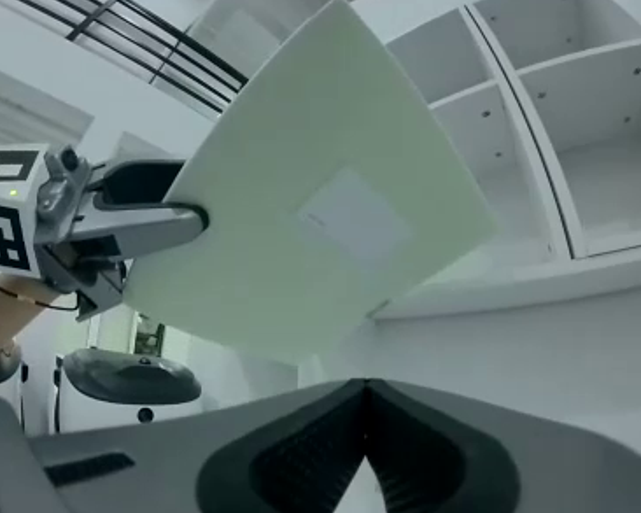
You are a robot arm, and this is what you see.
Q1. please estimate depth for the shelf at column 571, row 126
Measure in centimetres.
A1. 33.5 cm

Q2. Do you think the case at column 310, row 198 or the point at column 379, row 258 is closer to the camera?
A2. the case at column 310, row 198

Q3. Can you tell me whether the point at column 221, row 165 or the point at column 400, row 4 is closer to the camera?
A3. the point at column 221, row 165

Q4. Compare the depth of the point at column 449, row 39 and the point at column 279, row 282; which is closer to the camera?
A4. the point at column 279, row 282

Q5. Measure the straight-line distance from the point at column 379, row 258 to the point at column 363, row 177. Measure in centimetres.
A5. 8.3 cm

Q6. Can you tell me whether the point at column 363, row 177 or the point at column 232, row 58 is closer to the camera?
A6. the point at column 363, row 177

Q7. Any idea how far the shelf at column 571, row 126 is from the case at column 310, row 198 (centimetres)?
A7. 54.4 cm

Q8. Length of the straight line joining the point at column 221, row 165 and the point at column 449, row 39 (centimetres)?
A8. 68.6 cm

